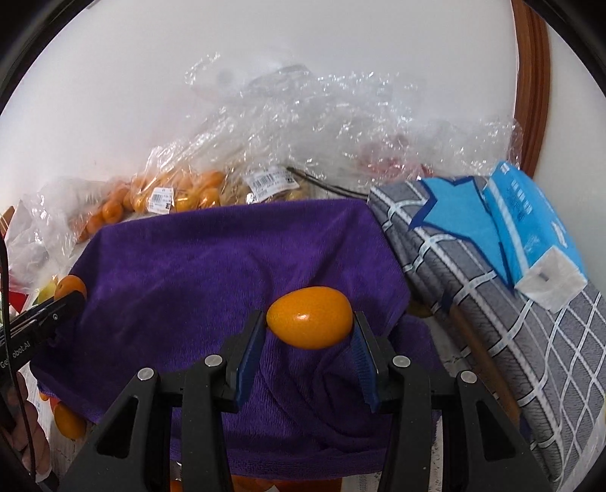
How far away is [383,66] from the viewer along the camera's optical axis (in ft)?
0.810

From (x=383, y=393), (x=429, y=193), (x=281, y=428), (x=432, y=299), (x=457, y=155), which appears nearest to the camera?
(x=383, y=393)

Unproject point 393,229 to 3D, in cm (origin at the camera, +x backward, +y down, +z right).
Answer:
(-18.1, -2.3, 7.0)

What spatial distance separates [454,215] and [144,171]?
429mm

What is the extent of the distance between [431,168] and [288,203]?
0.648 feet

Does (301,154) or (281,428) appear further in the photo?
(301,154)

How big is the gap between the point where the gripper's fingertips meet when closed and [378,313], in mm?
45

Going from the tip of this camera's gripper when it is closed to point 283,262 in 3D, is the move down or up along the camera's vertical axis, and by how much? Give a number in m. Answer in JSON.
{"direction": "up", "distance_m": 0.032}

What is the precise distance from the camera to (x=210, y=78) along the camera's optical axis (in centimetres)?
24.7

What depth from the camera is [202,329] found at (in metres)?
0.157

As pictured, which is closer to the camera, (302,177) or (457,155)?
(302,177)

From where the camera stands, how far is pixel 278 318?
0.104 meters

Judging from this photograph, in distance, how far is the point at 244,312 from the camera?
0.166 metres

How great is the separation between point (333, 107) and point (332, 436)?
13.67 inches

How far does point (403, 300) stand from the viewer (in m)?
0.131

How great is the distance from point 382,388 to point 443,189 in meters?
0.210

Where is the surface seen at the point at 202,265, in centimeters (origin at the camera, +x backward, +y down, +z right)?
(-20.2, 0.7, -9.8)

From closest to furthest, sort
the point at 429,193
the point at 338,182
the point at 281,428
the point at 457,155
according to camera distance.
1. the point at 281,428
2. the point at 429,193
3. the point at 338,182
4. the point at 457,155

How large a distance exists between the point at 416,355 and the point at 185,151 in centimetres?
36.6

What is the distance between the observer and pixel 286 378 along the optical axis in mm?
127

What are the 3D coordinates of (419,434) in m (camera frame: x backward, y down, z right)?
(-0.043, 0.046, 0.029)

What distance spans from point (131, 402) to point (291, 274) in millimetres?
148

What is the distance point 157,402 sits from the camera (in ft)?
0.174

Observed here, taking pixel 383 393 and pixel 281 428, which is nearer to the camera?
pixel 383 393

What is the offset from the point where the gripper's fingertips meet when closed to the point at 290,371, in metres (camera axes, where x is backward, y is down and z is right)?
(-0.002, 0.033, -0.012)

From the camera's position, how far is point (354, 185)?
24.2 cm

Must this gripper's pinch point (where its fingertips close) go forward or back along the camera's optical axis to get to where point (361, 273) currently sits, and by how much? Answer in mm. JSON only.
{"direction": "forward", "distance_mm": 46}
